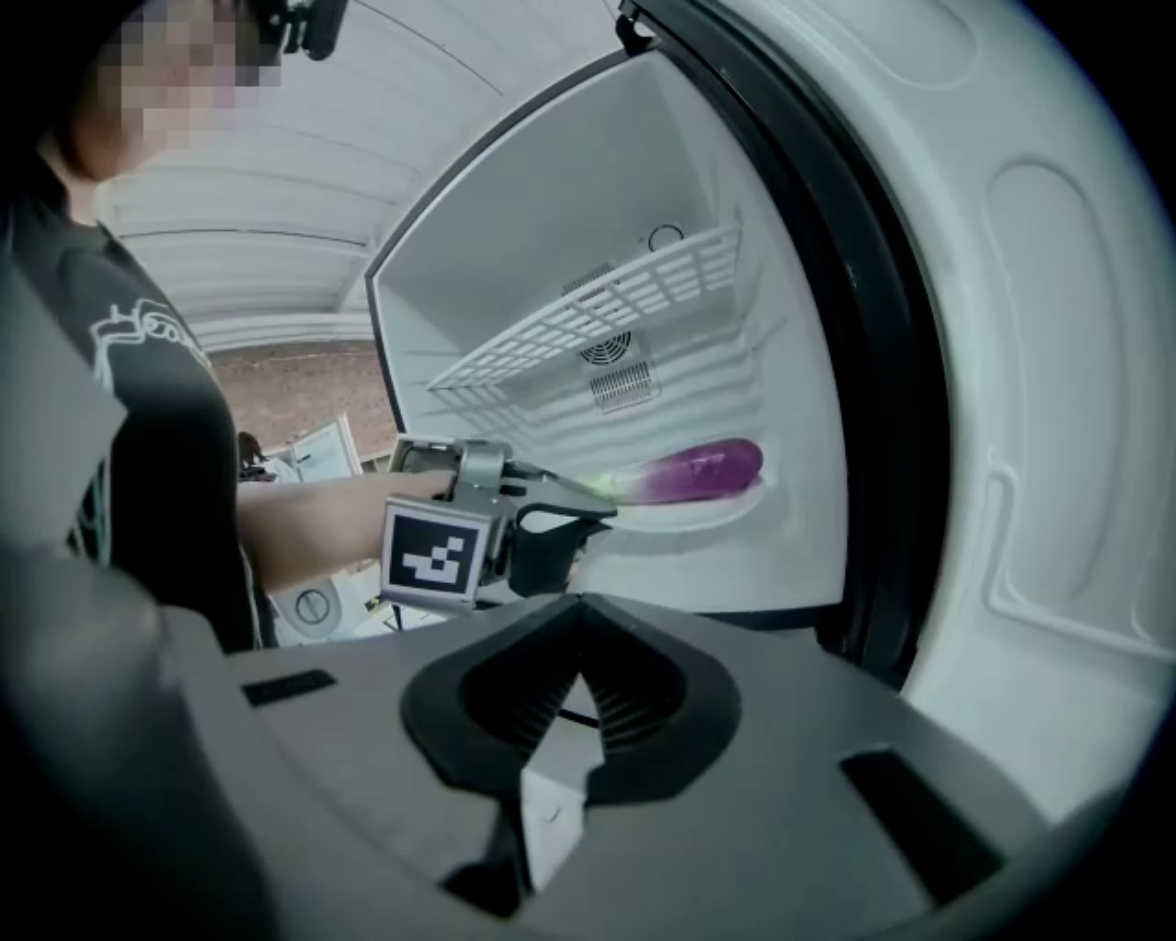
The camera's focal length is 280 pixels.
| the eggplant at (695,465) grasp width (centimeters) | 4.4 |
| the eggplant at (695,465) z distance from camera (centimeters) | 23.2 |
